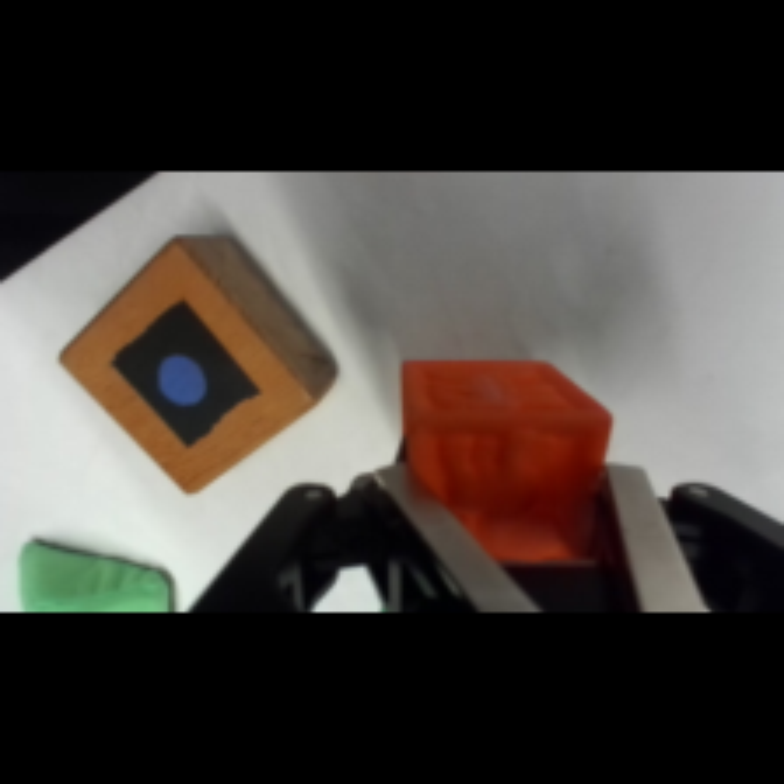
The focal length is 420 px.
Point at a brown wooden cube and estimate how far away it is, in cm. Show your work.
Position in the image: (201, 358)
Edge pixels: (130, 283), (273, 433)
Apparent size = √((273 - 130)² + (433 - 283)²) = 207 px
Real size ≈ 8.3 cm
Distance = focal length × real size / apparent size = 420 × 8.3 / 207 = 16.8 cm
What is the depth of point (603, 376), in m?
0.19
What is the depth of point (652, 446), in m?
0.20
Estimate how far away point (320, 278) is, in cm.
19.6
